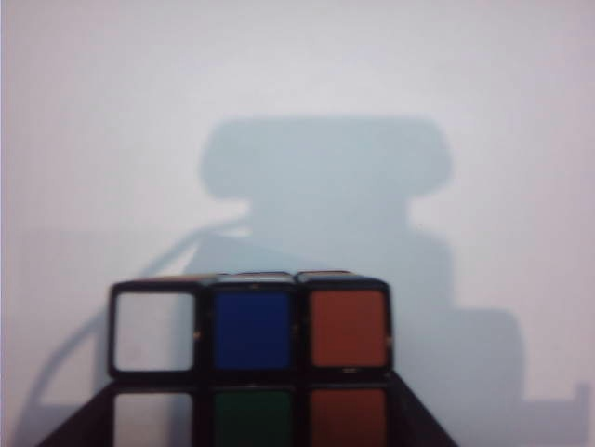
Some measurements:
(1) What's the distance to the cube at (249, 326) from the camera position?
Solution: 84 millimetres.
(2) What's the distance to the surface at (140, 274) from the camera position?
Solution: 142 millimetres.
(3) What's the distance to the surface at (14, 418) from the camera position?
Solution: 137 millimetres.
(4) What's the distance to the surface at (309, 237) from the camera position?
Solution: 145 millimetres.
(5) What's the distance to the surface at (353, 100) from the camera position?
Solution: 149 millimetres.
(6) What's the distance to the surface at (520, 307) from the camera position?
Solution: 145 millimetres.
